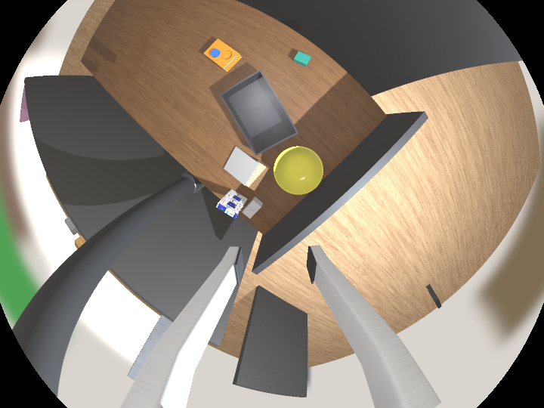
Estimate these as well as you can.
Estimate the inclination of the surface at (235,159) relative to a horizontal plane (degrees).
17
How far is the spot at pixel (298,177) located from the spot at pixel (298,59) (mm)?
382
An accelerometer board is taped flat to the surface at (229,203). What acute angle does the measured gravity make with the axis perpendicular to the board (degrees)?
90
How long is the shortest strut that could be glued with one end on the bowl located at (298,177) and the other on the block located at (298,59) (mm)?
259
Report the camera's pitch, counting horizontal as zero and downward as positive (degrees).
66
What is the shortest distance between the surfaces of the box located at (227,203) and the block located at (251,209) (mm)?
11
